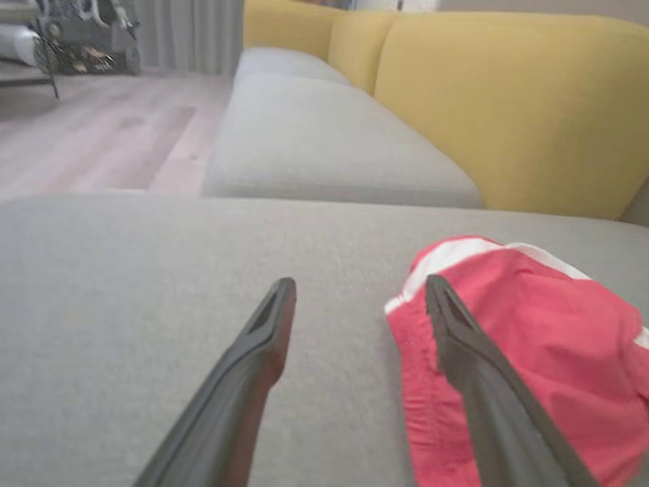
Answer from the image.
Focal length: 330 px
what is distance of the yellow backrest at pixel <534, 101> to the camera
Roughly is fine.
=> 0.61 meters
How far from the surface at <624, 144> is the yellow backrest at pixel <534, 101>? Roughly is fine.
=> 0.19 meters
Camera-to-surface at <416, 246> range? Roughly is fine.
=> 0.36 meters
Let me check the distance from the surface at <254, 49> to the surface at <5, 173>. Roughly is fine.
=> 1.73 meters
